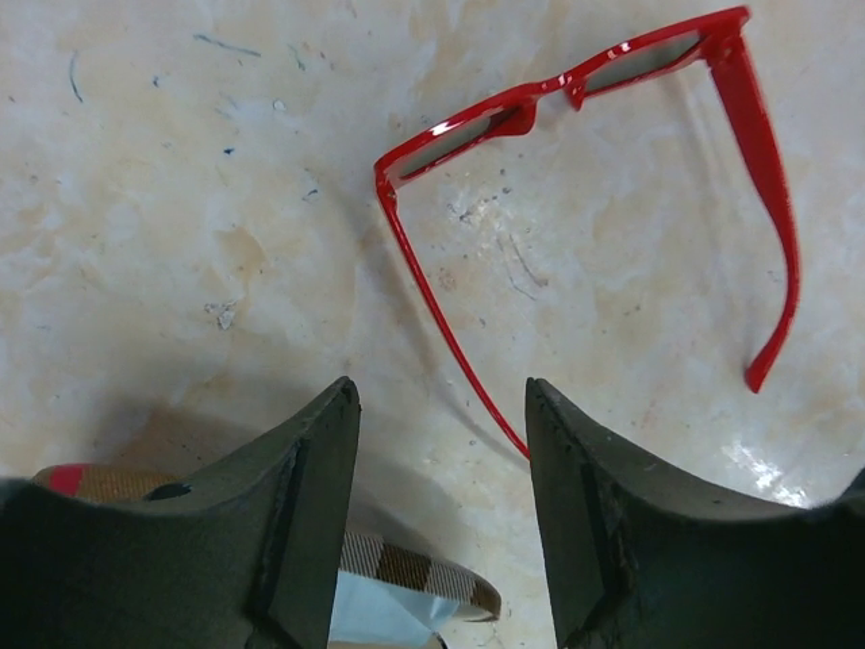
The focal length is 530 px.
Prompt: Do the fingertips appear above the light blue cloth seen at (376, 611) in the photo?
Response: Yes.

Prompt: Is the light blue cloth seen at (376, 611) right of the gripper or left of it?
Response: Left.

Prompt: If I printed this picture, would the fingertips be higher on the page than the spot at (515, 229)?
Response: No.

